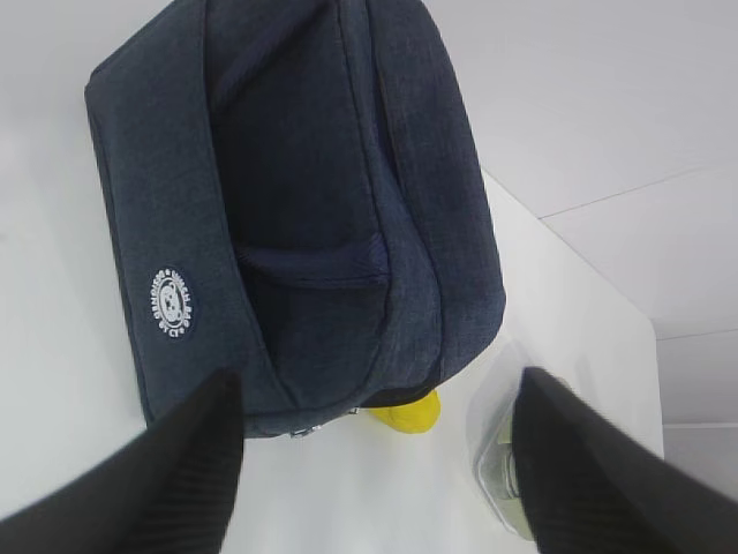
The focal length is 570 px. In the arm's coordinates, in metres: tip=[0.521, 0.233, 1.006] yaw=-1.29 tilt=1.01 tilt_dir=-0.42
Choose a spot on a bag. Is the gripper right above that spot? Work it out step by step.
Bag: pixel (301, 208)
Spot straight below the gripper: (16, 431)
Error right in the picture ≈ 0.042 m
Error up in the picture ≈ 0.086 m
Picture right, in the arm's axes = (cos(yaw), sin(yaw)) = (cos(-1.29), sin(-1.29)) = (0.277, -0.961)
Picture up, in the arm's axes = (-sin(yaw), cos(yaw)) = (0.961, 0.277)
Move = error right × picture right + error up × picture up = 0.042 × (0.277, -0.961) + 0.086 × (0.961, 0.277) = (0.094, -0.017) m
Target = tip + move = (0.521, 0.233) + (0.094, -0.017) = (0.615, 0.216) m
Length of the move = √(0.094² + (-0.017)²) = 0.096 m
Lined up (within 0.02 m)? 0.096 ≥ 0.02, so no
